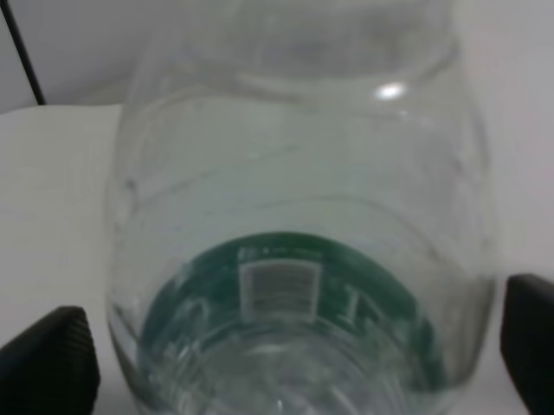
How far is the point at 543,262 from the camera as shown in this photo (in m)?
0.192

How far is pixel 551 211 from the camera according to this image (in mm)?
213

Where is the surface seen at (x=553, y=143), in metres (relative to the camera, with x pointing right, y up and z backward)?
(0.130, 0.028, -0.249)

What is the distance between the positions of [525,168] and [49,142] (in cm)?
21.1

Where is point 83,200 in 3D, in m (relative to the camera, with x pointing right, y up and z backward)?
(-0.075, 0.001, -0.207)

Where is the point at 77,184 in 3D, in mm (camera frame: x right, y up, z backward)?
(-80, 8, -214)

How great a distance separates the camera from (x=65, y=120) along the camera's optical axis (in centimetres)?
24.9

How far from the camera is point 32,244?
18.8cm

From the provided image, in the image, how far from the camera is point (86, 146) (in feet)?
0.769

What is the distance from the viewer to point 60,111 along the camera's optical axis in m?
0.255

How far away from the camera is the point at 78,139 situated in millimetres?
238

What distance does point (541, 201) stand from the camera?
217 millimetres

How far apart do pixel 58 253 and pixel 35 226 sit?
0.018m

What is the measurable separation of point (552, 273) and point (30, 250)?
18.4cm

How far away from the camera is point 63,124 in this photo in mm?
247

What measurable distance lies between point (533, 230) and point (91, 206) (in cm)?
17.1
